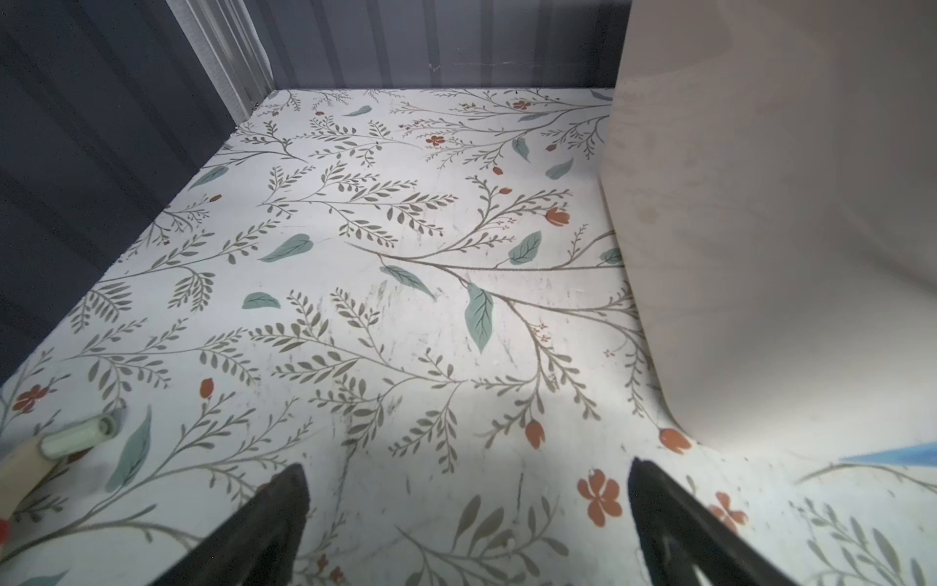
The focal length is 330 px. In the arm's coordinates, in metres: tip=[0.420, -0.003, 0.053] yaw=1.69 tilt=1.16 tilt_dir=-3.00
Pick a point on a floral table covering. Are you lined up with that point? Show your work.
Floral table covering: at (369, 312)
Going straight down, the gripper lands at: (471, 508)
Error right in the image ≈ -0.055 m
Error up in the image ≈ 0.087 m
Image right, in the arm's axes = (cos(yaw), sin(yaw)) = (cos(1.69), sin(1.69)) = (-0.119, 0.993)
Image up, in the arm's axes = (-sin(yaw), cos(yaw)) = (-0.993, -0.119)
Move = error right × image right + error up × image up = -0.055 × (-0.119, 0.993) + 0.087 × (-0.993, -0.119) = (-0.080, -0.065) m
New position = tip + move = (0.420, -0.003) + (-0.080, -0.065) = (0.340, -0.068) m
Distance to move = √((-0.080)² + (-0.065)²) = 0.103 m
Lined up (within 0.02 m)? 0.103 ≥ 0.02, so no
